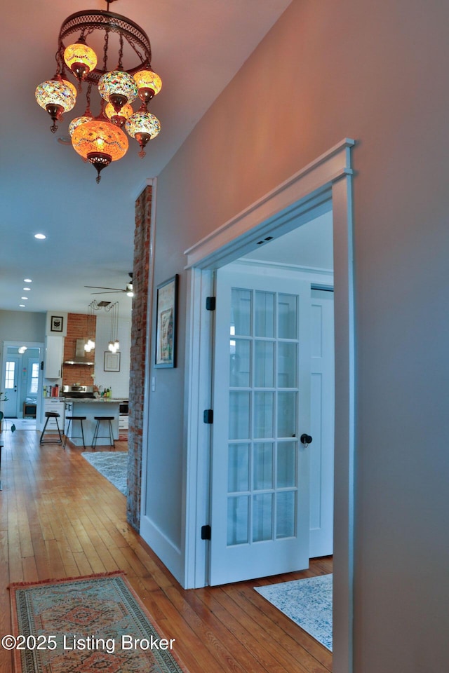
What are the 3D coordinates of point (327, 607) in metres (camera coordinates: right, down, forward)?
(0.61, 1.60, 2.85)

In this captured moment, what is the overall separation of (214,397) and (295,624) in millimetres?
1381

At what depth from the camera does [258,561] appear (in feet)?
10.8

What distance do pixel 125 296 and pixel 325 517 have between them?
760 cm

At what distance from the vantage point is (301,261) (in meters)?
3.61

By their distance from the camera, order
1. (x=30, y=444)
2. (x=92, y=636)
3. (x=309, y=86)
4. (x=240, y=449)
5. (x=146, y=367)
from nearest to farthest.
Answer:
(x=309, y=86)
(x=92, y=636)
(x=240, y=449)
(x=146, y=367)
(x=30, y=444)

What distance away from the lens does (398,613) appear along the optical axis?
140cm

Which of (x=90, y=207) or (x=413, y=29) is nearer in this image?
(x=413, y=29)

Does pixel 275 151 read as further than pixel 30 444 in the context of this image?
No

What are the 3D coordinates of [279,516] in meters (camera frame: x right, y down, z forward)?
(0.39, 1.28, 3.43)

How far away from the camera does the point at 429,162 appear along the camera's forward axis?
4.52 ft

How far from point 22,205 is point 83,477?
11.8 feet

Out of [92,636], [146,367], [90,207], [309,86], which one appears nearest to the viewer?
[309,86]

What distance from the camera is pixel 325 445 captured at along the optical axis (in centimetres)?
386

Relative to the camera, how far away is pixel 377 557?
4.90 feet

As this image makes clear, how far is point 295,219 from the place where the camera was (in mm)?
2160

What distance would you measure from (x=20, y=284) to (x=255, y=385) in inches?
279

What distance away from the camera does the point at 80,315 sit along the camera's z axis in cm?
1247

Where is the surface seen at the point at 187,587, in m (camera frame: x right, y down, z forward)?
(-0.23, 1.58, 3.06)

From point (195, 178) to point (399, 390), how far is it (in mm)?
2411

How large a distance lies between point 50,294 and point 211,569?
8.20 metres

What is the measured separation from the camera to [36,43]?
2.64 meters

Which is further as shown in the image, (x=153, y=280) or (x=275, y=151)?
(x=153, y=280)
